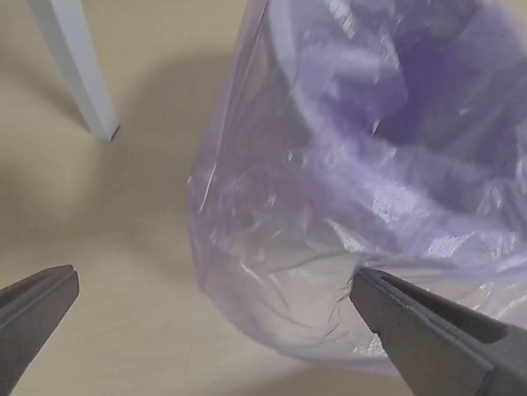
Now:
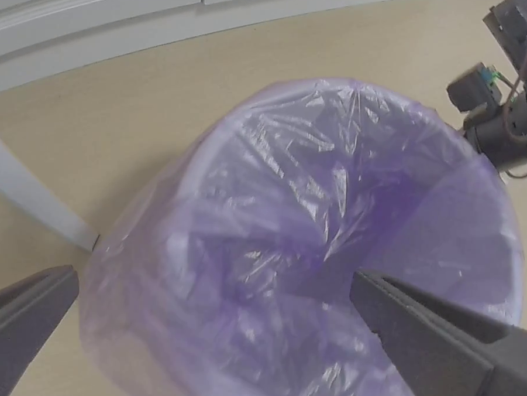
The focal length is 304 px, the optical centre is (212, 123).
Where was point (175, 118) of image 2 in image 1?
[202, 26]
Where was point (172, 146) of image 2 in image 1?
[199, 50]
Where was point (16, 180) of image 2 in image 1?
out of view
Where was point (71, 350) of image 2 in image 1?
[78, 247]
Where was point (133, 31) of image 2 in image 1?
out of view
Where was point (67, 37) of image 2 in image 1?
out of view
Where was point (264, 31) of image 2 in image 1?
out of view
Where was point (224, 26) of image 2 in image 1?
out of view
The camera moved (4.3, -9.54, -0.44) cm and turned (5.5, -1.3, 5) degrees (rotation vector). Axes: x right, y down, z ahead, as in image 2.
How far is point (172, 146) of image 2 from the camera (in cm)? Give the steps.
In image 1: (199, 50)
Lens distortion: small
Without the rotation = (199, 50) rotated by (-5.5, 1.3, -5) degrees = (201, 81)
Shift in y = 81 - 146 = -65 px
Pixels from centre = 81 - 123 = -42 px
Depth = (focal length * move down - pixels from centre * move ahead) / shift = (304 * (-9.54) - (-42) * (-0.44)) / (-65) = (-2900.16 - 18.48) / (-65) = -2918.64 / (-65) = 44.9 cm
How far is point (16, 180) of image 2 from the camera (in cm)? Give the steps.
In image 1: out of view, so can't triangulate
Estimated depth ≈ 19.0 cm
